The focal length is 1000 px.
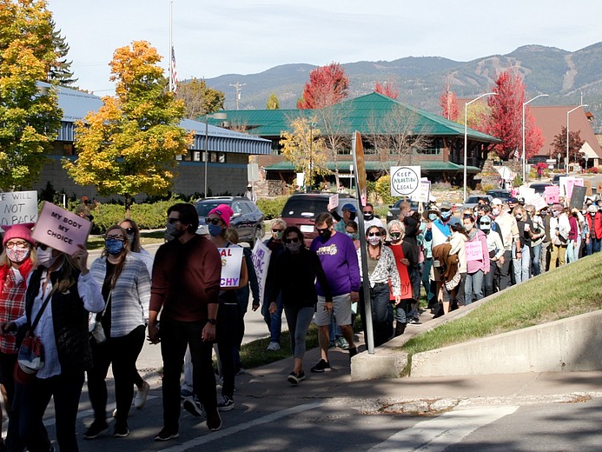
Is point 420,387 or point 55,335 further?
point 420,387

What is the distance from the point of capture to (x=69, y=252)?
6533 millimetres

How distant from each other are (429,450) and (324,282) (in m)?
4.05

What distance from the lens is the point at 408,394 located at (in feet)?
32.8

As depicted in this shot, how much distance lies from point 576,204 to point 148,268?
20592mm

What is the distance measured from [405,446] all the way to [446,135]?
71891mm

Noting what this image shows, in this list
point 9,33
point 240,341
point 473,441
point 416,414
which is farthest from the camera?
point 9,33

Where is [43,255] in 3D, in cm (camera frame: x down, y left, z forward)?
(21, 177, 684)

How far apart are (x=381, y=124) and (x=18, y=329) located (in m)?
69.4

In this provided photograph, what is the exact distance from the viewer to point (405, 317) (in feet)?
46.0

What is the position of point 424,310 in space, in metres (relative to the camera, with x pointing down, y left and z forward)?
(1.51, -2.20, 17.99)

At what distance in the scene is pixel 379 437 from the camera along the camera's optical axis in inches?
326

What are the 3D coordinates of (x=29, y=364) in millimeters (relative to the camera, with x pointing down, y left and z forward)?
(880, 1726, 6326)

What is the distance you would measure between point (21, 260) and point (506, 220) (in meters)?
13.1

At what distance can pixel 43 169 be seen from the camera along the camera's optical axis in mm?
43706

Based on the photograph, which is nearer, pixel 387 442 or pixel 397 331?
pixel 387 442

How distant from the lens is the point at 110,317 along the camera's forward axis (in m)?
8.76

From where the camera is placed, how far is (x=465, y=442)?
7805 mm

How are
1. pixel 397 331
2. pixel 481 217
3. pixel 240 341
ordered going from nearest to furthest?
pixel 240 341
pixel 397 331
pixel 481 217

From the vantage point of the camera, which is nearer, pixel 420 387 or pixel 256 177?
pixel 420 387

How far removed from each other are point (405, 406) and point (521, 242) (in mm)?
11560

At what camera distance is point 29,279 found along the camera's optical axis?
264 inches

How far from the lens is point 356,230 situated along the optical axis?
14393 mm
